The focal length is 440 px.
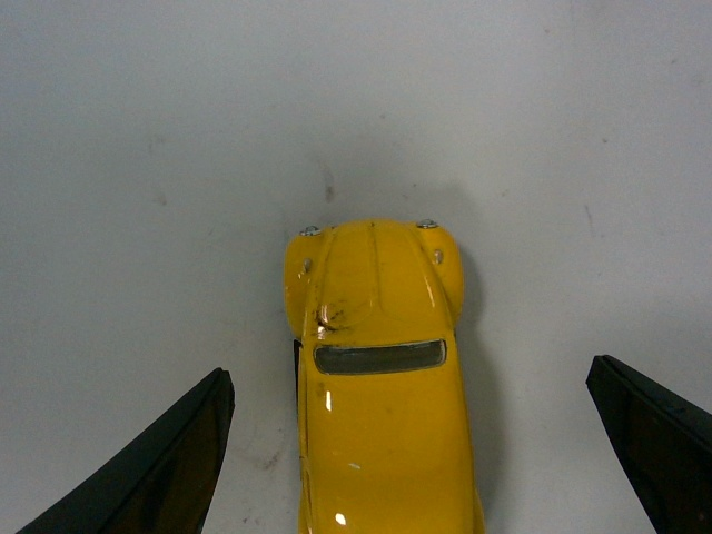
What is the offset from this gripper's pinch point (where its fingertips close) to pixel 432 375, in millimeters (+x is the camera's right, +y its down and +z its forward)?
(10, 1, 2)

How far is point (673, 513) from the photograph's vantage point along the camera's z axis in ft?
0.255

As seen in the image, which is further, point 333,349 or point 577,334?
point 577,334

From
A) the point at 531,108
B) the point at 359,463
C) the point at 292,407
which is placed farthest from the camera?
the point at 531,108

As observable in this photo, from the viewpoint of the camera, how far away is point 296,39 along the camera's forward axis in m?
0.156

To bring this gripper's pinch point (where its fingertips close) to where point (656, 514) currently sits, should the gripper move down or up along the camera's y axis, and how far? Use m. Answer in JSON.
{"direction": "down", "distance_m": 0.023}

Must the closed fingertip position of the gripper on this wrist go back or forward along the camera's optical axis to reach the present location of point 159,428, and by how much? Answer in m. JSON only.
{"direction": "back", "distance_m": 0.023}

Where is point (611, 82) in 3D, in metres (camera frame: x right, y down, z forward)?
(0.092, -0.068, 0.158)

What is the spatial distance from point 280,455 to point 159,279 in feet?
0.215

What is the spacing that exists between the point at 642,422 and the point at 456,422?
0.120 ft

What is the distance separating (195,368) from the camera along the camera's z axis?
13.4 cm

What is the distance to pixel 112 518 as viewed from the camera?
6.0 cm

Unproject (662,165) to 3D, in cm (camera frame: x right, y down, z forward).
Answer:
(10.6, -3.7, 15.2)

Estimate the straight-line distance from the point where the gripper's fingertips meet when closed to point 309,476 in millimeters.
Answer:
30

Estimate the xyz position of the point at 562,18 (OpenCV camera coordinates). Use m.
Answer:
(0.076, -0.094, 0.162)

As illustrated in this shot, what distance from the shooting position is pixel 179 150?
147 mm

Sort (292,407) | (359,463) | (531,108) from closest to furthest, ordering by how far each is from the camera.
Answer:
1. (359,463)
2. (292,407)
3. (531,108)

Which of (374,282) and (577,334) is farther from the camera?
(577,334)

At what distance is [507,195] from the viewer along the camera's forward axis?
0.488ft

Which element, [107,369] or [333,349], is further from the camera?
[107,369]

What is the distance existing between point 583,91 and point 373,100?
7.5cm

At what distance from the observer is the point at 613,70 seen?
6.24 inches

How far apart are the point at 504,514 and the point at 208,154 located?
0.479 ft

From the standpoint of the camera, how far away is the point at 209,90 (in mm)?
151

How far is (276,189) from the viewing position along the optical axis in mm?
146

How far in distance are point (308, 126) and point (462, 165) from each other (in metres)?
0.054

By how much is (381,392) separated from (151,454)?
0.049 meters
